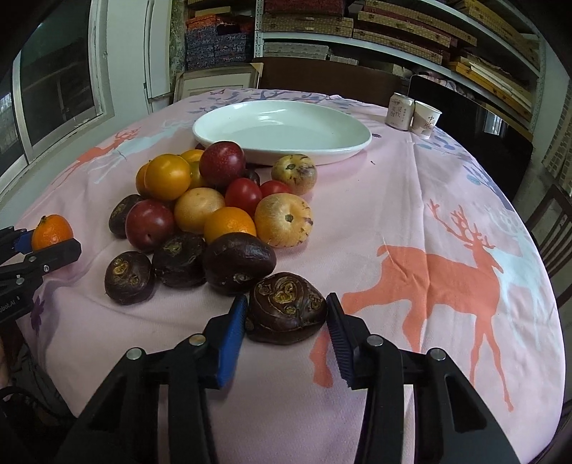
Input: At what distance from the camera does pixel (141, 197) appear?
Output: around 16.5 cm
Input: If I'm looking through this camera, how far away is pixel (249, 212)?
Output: around 15.6 cm
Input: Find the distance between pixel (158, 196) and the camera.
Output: around 14.4 cm
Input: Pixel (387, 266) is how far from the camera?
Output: around 15.2 cm
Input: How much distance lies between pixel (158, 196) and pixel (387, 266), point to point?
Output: around 18.0 cm
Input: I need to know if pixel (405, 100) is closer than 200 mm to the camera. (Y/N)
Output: N
